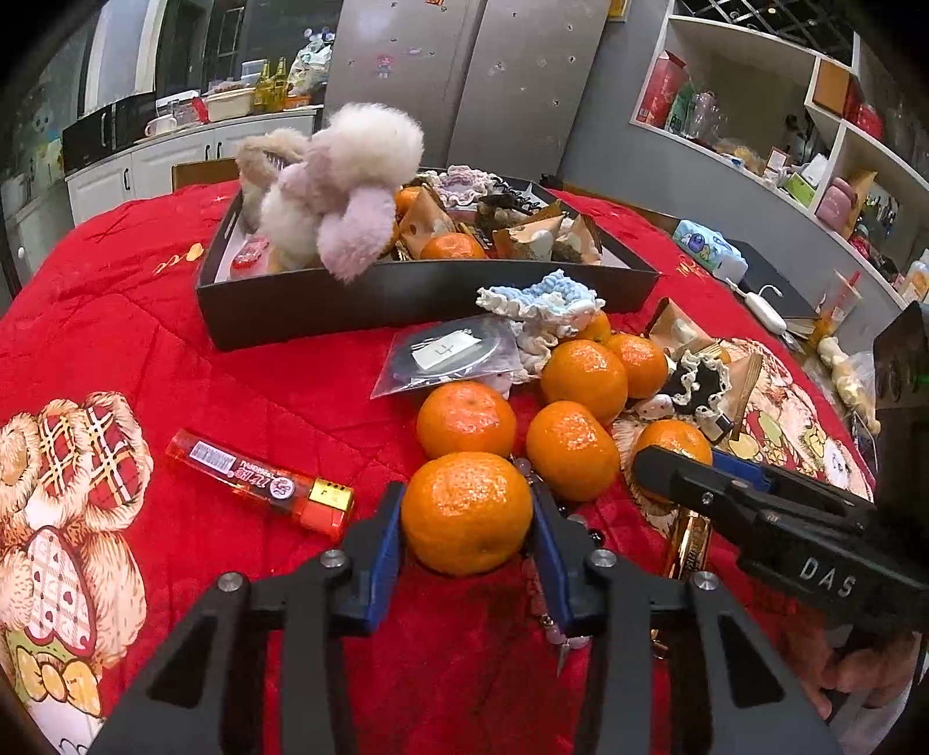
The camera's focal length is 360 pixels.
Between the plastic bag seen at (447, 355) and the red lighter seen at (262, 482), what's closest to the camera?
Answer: The red lighter.
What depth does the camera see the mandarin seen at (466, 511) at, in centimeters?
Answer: Approximately 9.4 centimeters.
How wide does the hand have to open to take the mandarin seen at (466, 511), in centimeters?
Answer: Approximately 3.9 centimeters.
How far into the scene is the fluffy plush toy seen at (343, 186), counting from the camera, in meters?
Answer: Approximately 0.134 meters.
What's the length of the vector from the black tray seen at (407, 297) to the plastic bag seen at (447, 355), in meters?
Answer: Approximately 0.048 meters.
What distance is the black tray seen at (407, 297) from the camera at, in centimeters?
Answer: Approximately 17.5 centimeters.
